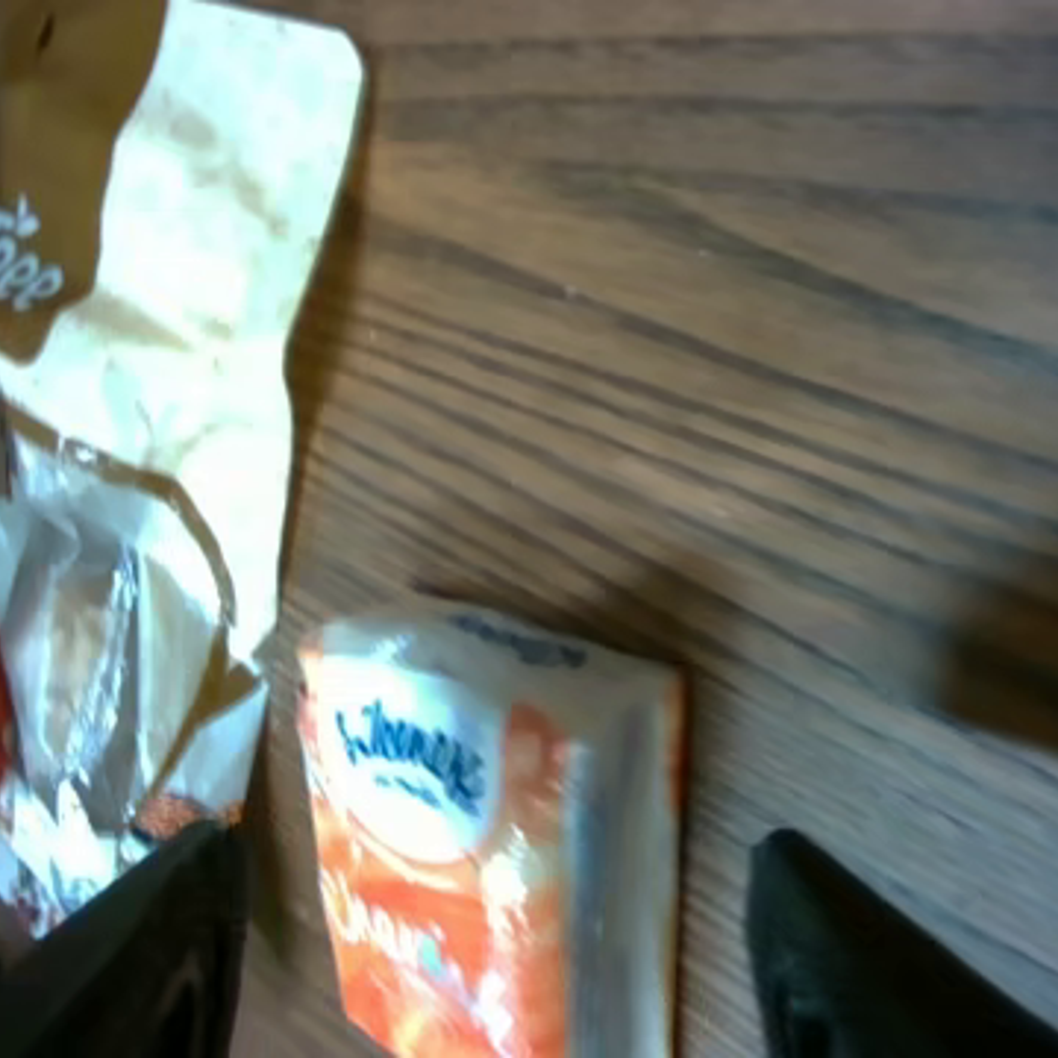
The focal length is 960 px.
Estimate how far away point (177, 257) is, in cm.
14.6
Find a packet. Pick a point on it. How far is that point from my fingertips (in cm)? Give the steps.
Where the fingertips would meet: pixel (500, 873), depth ≈ 9.5 cm
Packet: pixel (489, 730), depth ≈ 11.6 cm
Ahead = object depth - fingertip depth = 11.6 - 9.5 = 2.1 cm
Right of the fingertips ≈ -0.1 cm
Down from the fingertips ≈ -1.0 cm
Straight-line distance = √(ahead² + right² + down²) = √(2.1² + (-0.1)² + (-1.0)²) = 2.3 cm
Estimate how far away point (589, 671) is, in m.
0.12
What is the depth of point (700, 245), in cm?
10.9
